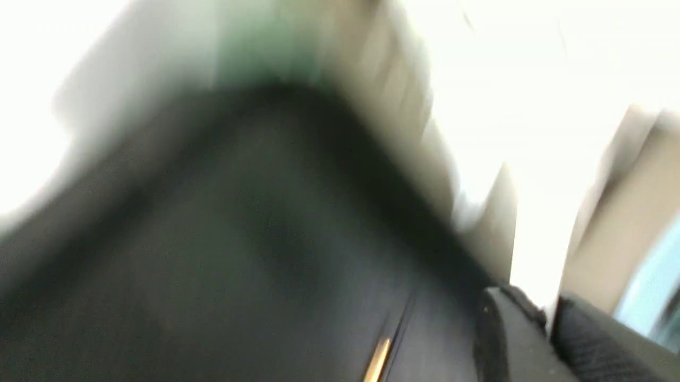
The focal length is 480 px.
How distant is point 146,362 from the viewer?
270mm

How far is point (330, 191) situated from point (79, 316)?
6.37 inches

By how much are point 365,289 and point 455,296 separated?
0.179 ft

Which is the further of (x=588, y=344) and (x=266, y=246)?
(x=266, y=246)

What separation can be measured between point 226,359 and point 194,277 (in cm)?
5.2

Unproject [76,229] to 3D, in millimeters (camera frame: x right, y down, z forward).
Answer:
(-161, 17, 285)

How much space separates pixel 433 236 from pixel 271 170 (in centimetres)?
11.3

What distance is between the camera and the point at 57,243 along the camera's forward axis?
28.1cm

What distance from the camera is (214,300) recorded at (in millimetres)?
284

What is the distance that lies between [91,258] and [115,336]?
4.8cm

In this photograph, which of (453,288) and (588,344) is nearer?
(588,344)

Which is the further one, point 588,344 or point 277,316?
point 277,316

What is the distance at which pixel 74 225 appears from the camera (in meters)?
0.285

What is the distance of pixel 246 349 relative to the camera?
0.276 m

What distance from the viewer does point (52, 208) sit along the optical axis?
286 millimetres

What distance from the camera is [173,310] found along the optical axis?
280 millimetres

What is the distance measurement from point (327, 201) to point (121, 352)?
0.146 metres

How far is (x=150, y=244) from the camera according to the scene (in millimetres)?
292

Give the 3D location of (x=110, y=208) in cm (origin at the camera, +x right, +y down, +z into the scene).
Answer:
(-14.5, 0.5, 29.2)

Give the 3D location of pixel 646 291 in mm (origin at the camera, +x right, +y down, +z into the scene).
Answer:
(133, 41, 217)

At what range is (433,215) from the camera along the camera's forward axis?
0.306m
